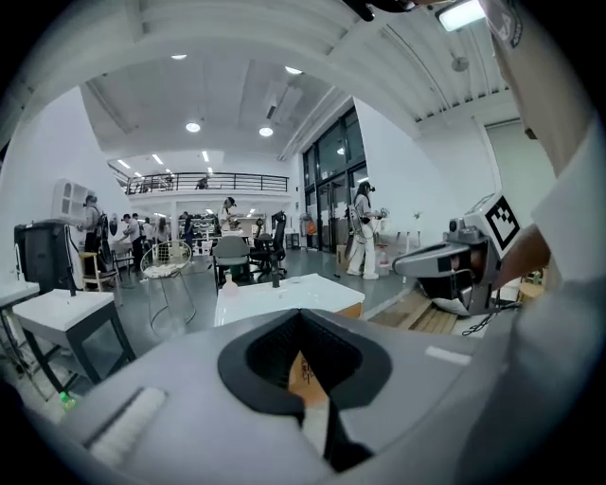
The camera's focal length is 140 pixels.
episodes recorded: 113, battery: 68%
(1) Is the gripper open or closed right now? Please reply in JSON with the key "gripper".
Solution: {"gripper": "open"}
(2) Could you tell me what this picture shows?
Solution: It is a fisheye view of a bright, high-ceilinged workspace with white tables, chairs, several people, an upper level with a railing, and a gripper device in the foreground with another device on the right.
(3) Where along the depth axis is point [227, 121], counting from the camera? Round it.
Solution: Roughly 419 cm from the viewpoint.
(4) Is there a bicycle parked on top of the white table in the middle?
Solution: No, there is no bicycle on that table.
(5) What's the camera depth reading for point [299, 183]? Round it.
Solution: Maybe 592 cm.
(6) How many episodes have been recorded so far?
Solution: 113 episodes
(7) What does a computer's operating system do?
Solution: It manages the computer's hardware and lets other programs run on it.
